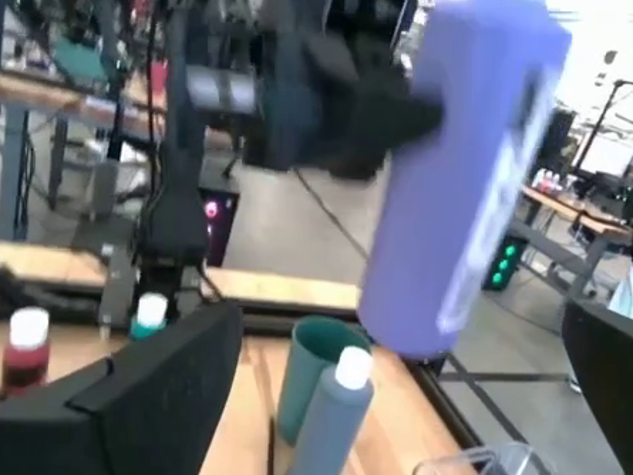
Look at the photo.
- distance camera the spot at pixel column 522, row 408
Answer in a sentence.
- From the viewpoint of this photo, the spot at pixel column 522, row 408 is 7.1 feet away.
- distance camera the spot at pixel column 470, row 347
Answer in a sentence.
- From the viewpoint of this photo, the spot at pixel column 470, row 347 is 8.5 feet away.
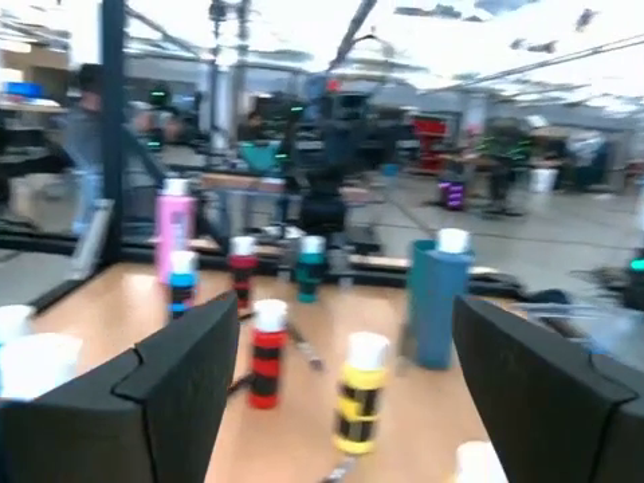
- distance camera the spot at pixel column 393, row 446
Answer in a sentence.
- From the viewpoint of this photo, the spot at pixel column 393, row 446 is 1.2 feet away.
- distance camera the spot at pixel column 562, row 95
Answer in a sentence.
- From the viewpoint of this photo, the spot at pixel column 562, row 95 is 15.9 feet away.
